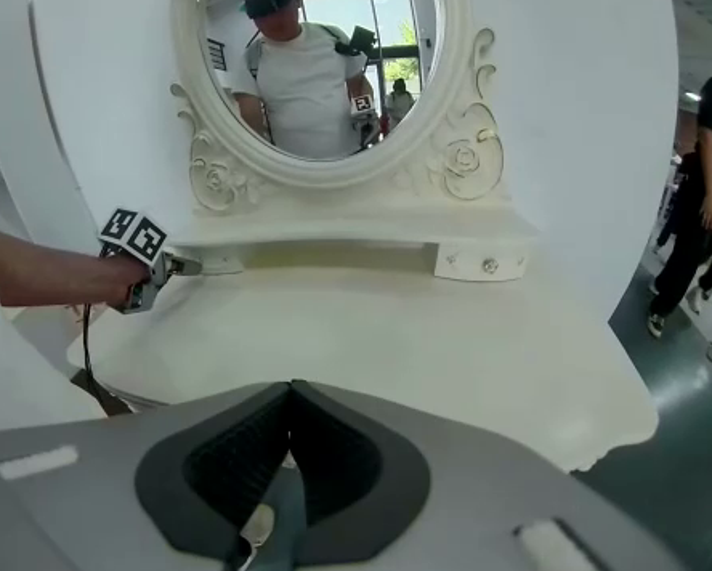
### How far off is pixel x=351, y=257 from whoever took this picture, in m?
0.529 metres

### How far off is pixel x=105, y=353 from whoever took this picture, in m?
0.303 metres

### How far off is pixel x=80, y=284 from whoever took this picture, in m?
0.203 metres

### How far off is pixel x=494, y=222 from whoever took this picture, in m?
0.446 metres

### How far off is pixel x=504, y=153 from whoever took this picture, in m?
0.419 metres

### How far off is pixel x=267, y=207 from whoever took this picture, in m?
0.507 metres

